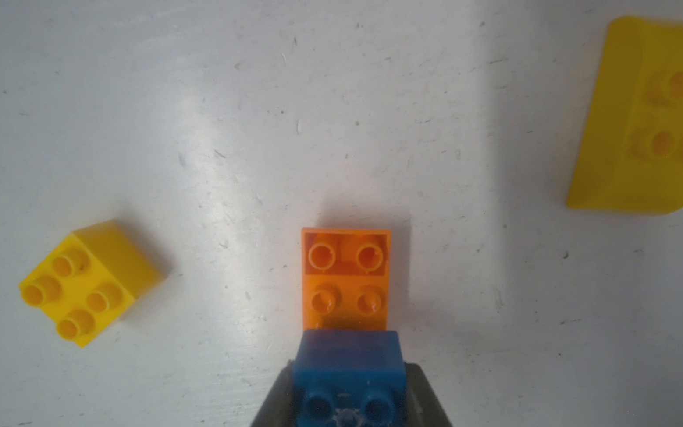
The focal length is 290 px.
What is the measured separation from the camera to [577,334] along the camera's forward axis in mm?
137

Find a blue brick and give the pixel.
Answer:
[349,374]

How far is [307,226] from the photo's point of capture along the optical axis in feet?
0.392

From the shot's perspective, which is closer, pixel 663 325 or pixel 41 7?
pixel 41 7

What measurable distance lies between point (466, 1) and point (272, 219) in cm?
10.3

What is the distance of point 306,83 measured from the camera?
0.109m

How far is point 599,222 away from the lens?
0.127 m

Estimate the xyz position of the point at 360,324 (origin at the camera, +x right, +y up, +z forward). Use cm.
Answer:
(0.6, -3.7, 10.7)

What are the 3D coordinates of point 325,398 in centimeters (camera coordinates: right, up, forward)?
(-0.5, -4.5, 7.8)

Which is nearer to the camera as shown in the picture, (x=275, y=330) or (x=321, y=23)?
(x=321, y=23)

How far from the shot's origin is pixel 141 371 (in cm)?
12.9

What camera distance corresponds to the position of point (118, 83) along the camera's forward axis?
10.4cm

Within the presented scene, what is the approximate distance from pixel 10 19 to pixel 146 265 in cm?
9.6

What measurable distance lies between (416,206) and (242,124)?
0.075 m

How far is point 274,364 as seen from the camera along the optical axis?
0.433 feet

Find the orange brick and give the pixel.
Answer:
[346, 278]

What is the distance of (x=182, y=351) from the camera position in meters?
0.128

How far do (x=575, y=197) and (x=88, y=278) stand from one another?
0.605 ft
